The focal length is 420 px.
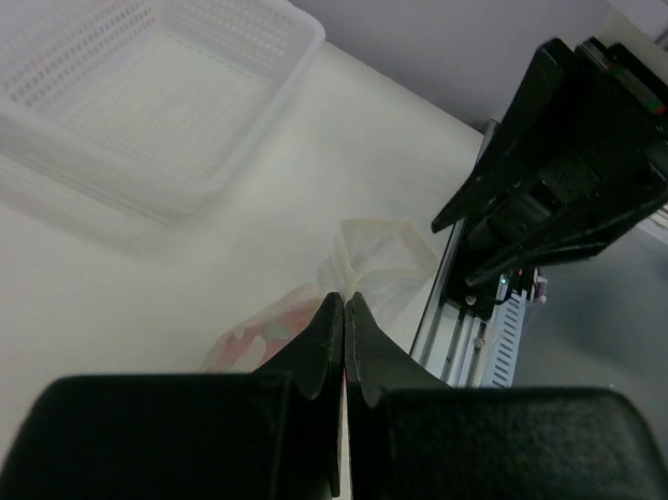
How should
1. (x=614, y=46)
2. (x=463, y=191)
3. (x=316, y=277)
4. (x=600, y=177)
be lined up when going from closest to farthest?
(x=614, y=46)
(x=600, y=177)
(x=463, y=191)
(x=316, y=277)

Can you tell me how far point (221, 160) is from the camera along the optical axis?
529mm

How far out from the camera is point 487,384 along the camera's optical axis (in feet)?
1.600

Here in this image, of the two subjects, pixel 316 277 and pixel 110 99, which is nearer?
pixel 316 277

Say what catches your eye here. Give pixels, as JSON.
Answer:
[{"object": "rigid clear plastic tray", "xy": [154, 88]}]

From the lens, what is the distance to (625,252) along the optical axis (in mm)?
695

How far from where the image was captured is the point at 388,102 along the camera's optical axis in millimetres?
697

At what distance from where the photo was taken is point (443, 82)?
29.15 inches

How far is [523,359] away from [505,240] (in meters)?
0.154

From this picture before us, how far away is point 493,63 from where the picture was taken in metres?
0.685

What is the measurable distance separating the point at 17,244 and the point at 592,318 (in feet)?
2.341

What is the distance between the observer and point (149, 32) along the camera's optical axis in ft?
1.941

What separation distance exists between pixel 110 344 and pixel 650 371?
0.686 m

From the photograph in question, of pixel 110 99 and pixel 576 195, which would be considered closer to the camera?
pixel 576 195

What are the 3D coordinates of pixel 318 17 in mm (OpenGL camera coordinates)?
(-28, 414, -742)

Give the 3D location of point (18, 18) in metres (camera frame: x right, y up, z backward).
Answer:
(-0.310, 0.227, -0.415)

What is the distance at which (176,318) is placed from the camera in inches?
16.48

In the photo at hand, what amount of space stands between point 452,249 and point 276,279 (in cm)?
24.9
